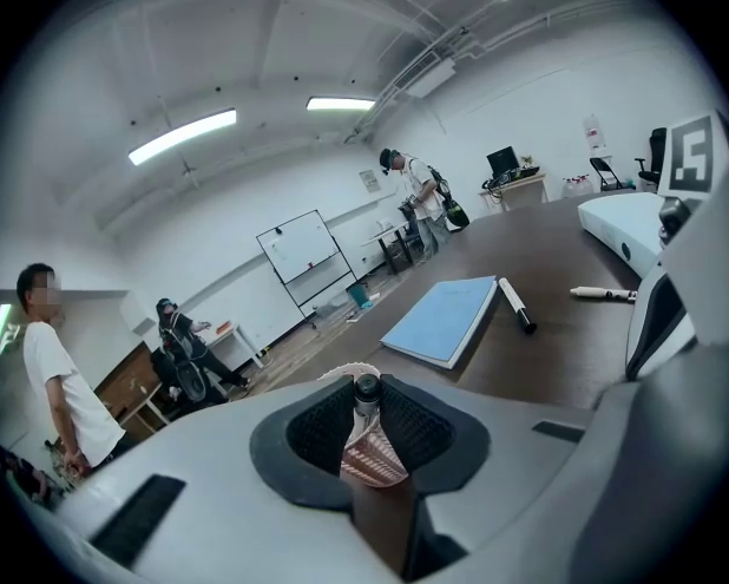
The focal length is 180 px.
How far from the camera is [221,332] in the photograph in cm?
227.5

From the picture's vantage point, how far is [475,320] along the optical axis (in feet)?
0.820

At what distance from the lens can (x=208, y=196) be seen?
6.951 feet

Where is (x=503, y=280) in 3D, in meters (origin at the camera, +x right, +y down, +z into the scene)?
(0.258, -0.021, 0.282)

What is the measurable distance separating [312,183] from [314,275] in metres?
1.809

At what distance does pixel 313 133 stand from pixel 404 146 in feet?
6.418

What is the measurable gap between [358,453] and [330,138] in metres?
4.504

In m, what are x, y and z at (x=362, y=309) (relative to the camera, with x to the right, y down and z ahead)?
(-0.025, 0.253, 2.521)

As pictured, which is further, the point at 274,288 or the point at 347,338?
the point at 274,288

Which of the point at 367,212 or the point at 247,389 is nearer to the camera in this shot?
the point at 247,389

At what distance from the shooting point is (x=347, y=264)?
3415 mm

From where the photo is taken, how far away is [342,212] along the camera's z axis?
3376 millimetres

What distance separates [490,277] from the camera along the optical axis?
310mm

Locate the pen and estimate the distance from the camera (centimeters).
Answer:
(366, 395), 10.2 centimeters

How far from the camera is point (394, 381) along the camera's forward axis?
0.098 metres

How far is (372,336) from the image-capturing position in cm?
37.7

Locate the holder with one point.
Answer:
(368, 458)

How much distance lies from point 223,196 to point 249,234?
82.0 cm

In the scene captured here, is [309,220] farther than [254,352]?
Yes
